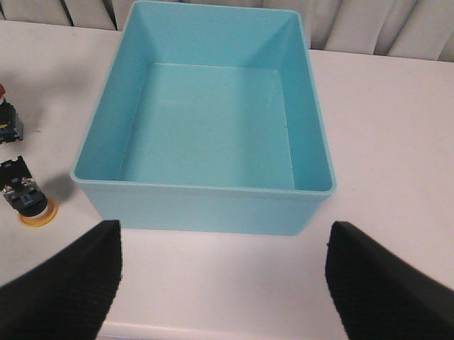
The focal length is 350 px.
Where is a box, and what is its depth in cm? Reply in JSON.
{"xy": [206, 141], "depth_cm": 47.4}
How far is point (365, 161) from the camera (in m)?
0.471
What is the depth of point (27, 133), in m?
0.464
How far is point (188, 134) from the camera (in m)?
0.477
